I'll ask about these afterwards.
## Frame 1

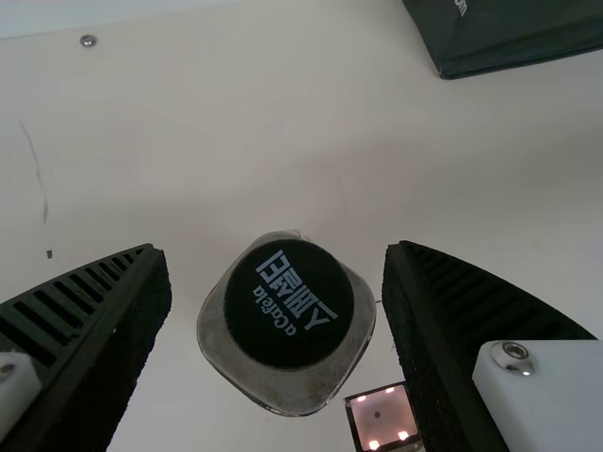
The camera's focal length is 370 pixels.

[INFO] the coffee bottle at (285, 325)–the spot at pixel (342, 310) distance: 0.02 metres
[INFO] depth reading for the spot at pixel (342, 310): 0.11 metres
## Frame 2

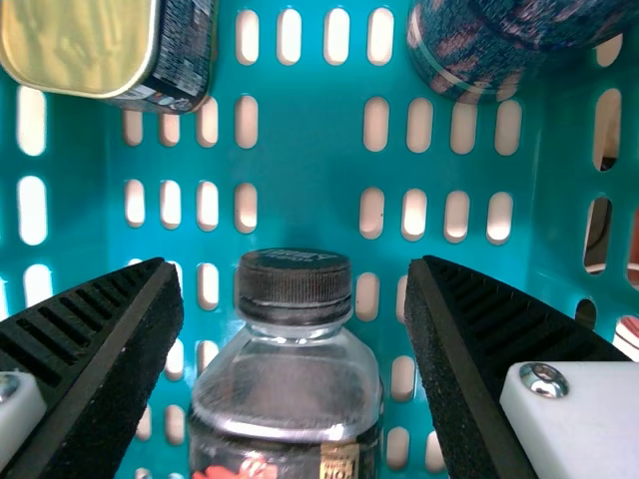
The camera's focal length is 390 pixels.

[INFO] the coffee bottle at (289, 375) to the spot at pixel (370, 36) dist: 0.13 metres
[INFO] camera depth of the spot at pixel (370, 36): 0.16 metres
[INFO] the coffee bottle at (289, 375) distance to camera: 0.12 metres
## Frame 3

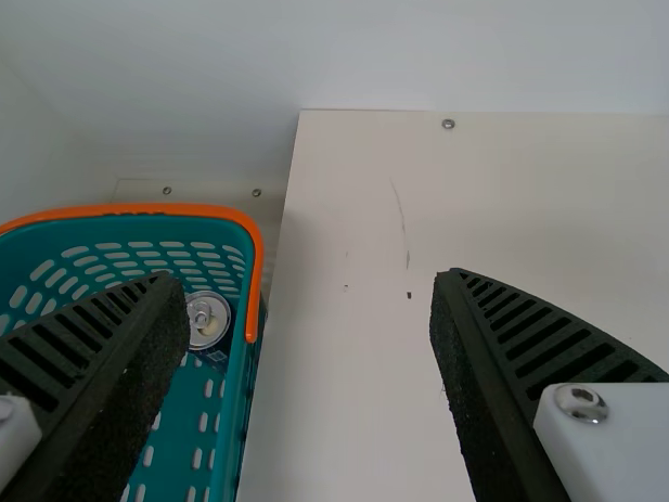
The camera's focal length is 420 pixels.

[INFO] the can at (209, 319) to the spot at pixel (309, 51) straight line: 0.28 metres
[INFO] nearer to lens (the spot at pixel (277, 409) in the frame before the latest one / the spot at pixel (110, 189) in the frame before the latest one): the spot at pixel (277, 409) in the frame before the latest one
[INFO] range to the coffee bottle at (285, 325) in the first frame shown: 0.10 metres
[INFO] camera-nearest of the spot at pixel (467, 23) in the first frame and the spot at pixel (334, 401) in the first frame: the spot at pixel (334, 401) in the first frame
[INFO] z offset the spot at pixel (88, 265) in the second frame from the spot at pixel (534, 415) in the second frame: 0.11 metres
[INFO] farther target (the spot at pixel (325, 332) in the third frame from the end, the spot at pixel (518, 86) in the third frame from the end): the spot at pixel (518, 86) in the third frame from the end
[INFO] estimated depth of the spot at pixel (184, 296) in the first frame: 0.27 metres
